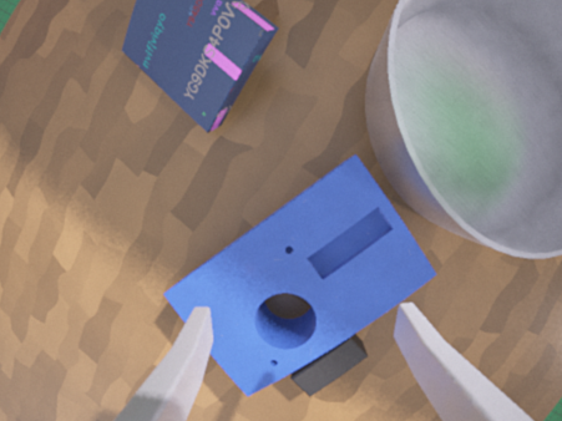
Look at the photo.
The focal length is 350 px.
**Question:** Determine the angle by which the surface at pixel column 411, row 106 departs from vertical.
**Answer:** ~90 degrees

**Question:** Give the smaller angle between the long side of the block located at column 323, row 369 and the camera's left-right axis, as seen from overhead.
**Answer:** ~41 degrees

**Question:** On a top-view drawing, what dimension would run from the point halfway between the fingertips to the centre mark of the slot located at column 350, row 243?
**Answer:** ~1.2 inches

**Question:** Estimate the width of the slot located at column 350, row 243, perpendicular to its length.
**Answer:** ~0.7 inches

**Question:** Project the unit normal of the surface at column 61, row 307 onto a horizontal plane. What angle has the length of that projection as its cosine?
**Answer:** ~90 degrees

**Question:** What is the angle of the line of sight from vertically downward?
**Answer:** ~5 degrees

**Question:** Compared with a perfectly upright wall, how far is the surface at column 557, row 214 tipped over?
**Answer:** ~2 degrees

